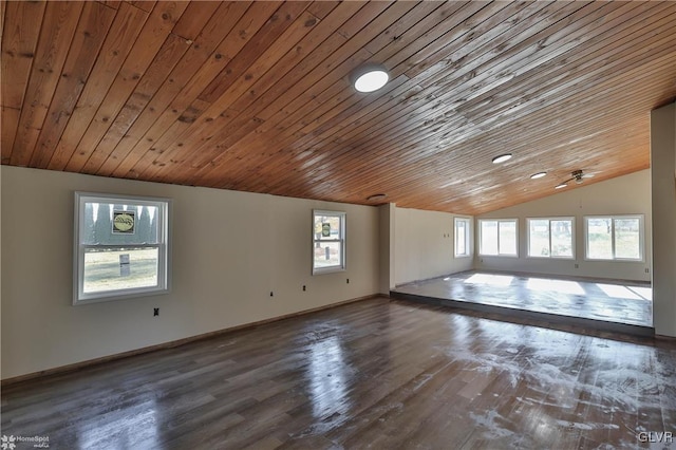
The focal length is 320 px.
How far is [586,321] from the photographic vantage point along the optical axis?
4.99 metres

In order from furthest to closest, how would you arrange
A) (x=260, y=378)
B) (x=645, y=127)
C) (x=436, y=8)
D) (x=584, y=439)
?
(x=645, y=127) → (x=260, y=378) → (x=584, y=439) → (x=436, y=8)

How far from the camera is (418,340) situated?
443 centimetres

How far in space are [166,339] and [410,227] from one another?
625 centimetres

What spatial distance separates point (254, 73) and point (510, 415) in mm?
3298

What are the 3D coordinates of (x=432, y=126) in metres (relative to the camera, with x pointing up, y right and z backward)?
(1.12, 1.07, -3.59)

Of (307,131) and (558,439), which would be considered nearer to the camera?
(558,439)

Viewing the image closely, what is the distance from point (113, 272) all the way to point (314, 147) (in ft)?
9.32

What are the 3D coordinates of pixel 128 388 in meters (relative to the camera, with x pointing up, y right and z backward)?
(-1.56, -2.00, -3.03)

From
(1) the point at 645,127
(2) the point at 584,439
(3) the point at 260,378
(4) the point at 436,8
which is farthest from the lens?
(1) the point at 645,127

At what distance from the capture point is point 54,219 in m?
3.38

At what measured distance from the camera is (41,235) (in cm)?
330

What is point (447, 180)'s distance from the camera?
6129 mm

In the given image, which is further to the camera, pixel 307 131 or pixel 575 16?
pixel 307 131

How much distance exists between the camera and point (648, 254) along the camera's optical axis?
848cm

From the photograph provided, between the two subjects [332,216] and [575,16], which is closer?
[575,16]

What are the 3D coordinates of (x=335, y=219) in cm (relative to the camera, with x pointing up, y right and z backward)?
(12, -6, -674)

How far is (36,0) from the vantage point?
1.52 meters

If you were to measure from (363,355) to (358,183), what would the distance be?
279 cm

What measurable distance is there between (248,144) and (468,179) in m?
4.57

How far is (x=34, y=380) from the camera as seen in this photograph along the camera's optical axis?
3.18 m

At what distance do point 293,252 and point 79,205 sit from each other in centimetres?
313

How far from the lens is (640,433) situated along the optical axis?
2324 millimetres
